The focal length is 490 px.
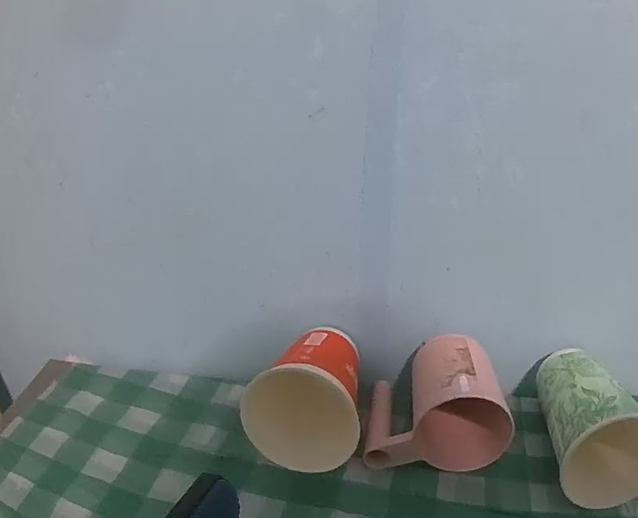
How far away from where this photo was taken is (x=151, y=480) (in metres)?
0.337

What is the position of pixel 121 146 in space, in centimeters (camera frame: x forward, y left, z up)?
(40.7, 18.2, 10.5)

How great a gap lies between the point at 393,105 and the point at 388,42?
50 millimetres

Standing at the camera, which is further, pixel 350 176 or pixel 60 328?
pixel 60 328

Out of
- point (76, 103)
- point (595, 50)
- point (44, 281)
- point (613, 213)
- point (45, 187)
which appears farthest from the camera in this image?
point (44, 281)

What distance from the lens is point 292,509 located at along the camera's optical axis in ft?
1.021

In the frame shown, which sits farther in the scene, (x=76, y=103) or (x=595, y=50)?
(x=76, y=103)

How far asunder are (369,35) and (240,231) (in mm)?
191

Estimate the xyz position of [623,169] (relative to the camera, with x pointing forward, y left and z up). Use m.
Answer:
(0.335, -0.241, 0.082)

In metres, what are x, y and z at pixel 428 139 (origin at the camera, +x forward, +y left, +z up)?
(0.361, -0.081, 0.093)

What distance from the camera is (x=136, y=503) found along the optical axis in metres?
0.315

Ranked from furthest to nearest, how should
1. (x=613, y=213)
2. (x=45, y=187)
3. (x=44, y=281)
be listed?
(x=44, y=281), (x=45, y=187), (x=613, y=213)

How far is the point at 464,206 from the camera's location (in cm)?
37.4

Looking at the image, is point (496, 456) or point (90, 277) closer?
point (496, 456)

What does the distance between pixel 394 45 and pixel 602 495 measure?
0.377 meters

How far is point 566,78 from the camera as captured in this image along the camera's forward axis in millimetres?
321

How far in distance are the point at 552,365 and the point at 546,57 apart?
262mm

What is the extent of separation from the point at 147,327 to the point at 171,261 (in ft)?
0.263

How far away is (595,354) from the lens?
397mm

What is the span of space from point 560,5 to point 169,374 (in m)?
0.479

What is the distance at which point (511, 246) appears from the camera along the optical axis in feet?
1.239

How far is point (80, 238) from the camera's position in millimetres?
447

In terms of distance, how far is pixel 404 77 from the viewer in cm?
34.7
